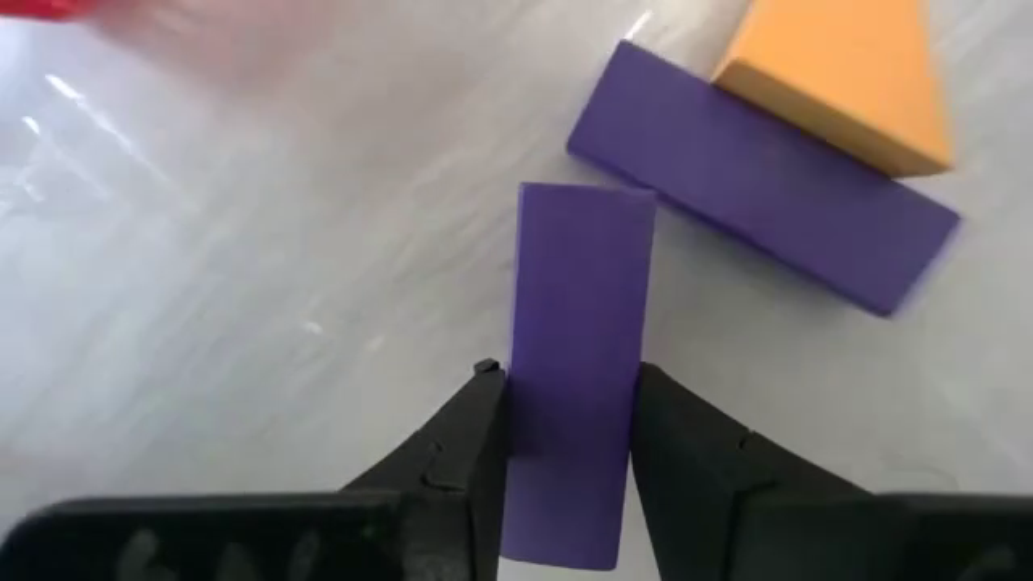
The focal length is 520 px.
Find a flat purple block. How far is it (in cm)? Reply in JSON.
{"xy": [573, 275], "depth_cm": 9.3}
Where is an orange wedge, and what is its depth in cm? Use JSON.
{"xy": [840, 81], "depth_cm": 8.8}
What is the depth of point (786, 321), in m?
0.125
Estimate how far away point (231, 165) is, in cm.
13.7
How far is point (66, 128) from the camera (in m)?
0.142
